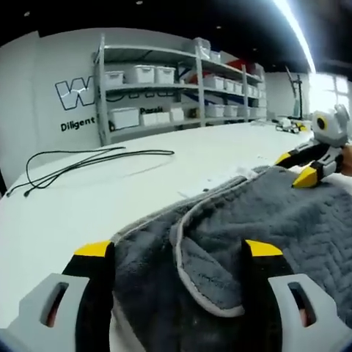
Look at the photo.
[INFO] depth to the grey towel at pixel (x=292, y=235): 0.113 metres.
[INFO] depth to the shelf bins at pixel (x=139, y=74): 1.558 metres.
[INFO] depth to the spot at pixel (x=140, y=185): 0.274 metres.
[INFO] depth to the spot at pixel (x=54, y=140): 1.672 metres.
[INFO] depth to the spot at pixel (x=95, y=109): 1.948 metres.
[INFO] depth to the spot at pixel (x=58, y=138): 1.711 metres.
